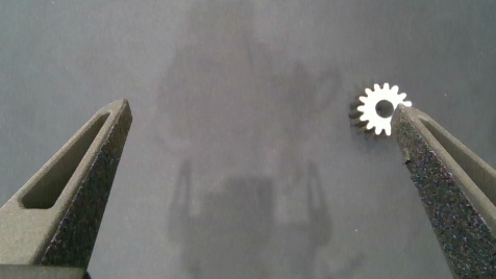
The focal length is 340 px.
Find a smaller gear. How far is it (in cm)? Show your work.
Position in the image: (373, 109)
Opposite edges: (364, 129), (395, 85)
Size in pixels = √((395 - 364)² + (129 - 85)²) = 54 px
True size ≈ 4.3 cm
Distance from the camera = focal length × true size / size in pixels = 340 × 4.3 / 54 = 27.1 cm
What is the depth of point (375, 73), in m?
0.297
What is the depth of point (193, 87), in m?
0.301
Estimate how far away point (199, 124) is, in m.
0.296
